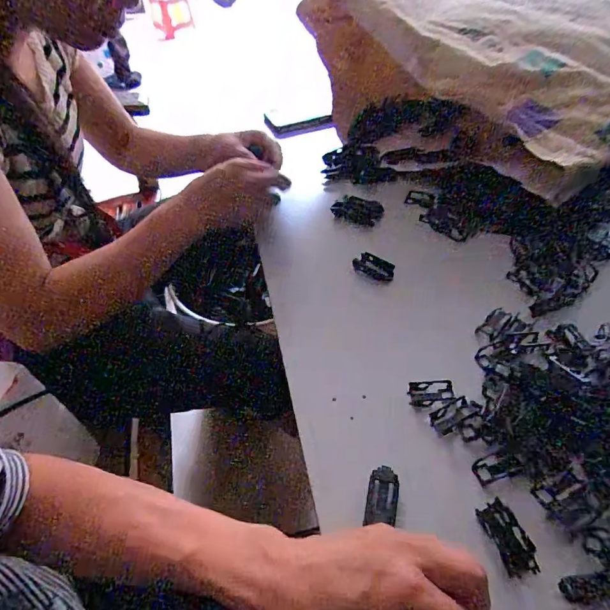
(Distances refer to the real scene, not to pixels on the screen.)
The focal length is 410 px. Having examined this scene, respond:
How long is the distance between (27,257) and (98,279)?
73mm

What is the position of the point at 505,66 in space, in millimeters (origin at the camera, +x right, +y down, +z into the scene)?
(281, -333, 574)

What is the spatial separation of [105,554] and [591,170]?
59.9cm

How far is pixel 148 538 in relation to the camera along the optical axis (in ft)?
0.851

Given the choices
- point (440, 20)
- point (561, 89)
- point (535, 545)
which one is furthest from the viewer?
point (440, 20)

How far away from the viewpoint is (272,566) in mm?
236

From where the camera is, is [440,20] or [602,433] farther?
[440,20]

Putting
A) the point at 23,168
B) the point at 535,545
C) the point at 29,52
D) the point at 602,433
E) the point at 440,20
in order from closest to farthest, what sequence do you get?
the point at 535,545 < the point at 602,433 < the point at 23,168 < the point at 29,52 < the point at 440,20

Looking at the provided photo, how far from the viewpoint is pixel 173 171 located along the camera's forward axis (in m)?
0.681

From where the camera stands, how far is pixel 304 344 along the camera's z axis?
712mm

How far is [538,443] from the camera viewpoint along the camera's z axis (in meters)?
0.327

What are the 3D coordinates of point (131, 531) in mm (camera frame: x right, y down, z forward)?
(-110, 144, 262)

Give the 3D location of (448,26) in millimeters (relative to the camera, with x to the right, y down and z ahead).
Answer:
(220, -426, 628)

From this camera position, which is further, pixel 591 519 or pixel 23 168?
pixel 23 168

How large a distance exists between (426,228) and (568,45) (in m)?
0.388

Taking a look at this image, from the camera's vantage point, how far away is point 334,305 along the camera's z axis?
2.174 ft

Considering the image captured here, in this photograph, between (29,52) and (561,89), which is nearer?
(29,52)

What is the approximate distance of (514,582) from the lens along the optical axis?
26.5 cm

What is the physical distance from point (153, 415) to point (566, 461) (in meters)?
0.521

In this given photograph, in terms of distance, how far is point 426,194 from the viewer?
1.875 feet

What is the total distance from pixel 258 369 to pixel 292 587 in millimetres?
399

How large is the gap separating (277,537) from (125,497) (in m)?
0.111

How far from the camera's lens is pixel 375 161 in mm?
635
